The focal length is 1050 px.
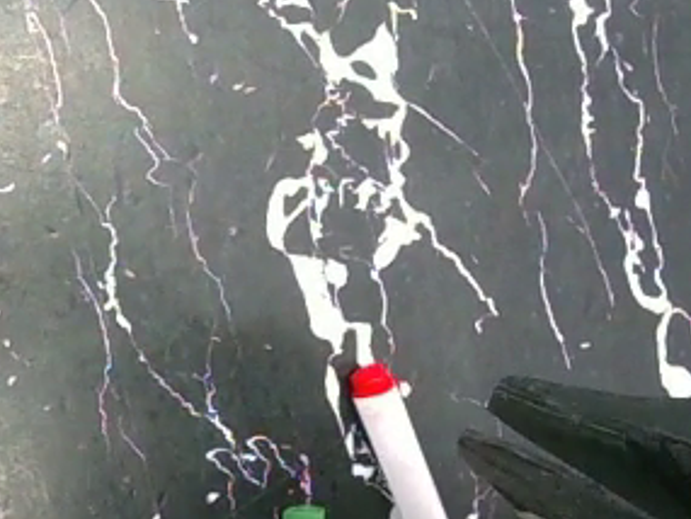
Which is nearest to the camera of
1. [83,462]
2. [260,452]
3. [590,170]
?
[83,462]

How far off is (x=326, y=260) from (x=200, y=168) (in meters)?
0.047

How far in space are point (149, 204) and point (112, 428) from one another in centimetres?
5.8

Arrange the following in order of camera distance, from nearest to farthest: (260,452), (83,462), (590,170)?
(83,462), (260,452), (590,170)

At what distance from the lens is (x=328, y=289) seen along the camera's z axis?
304mm

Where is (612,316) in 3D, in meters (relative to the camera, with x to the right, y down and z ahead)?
(0.091, 0.021, 0.375)

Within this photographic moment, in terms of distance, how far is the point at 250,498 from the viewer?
11.29 inches

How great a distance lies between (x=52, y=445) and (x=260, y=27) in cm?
12.6

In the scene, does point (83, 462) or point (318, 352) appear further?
point (318, 352)

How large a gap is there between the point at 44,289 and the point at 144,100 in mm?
56

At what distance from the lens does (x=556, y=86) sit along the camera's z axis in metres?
0.361

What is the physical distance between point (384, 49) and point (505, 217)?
0.068 meters

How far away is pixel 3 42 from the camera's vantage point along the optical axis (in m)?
0.250

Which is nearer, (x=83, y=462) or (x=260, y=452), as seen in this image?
(x=83, y=462)

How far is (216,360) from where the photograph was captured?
28.2cm

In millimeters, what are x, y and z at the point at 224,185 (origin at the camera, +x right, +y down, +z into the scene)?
(-33, -19, 285)

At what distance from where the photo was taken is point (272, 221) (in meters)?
0.293

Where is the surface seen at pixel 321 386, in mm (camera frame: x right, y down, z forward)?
(-7, 37, 302)

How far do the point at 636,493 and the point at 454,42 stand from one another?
0.504 ft

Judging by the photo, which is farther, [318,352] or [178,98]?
[318,352]

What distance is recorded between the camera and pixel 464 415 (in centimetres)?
33.4

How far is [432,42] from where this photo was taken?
1.082 ft

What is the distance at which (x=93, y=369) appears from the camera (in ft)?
0.853
